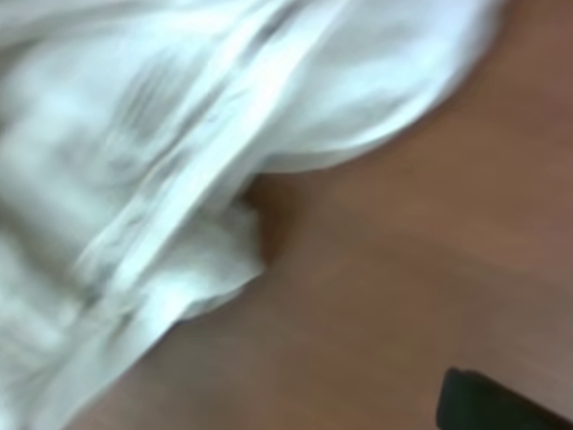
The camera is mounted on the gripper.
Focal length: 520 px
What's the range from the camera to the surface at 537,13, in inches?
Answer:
About 6.7 in from the camera.
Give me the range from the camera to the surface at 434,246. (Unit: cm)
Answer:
19.7 cm or so.
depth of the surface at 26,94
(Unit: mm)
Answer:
That's 212 mm.
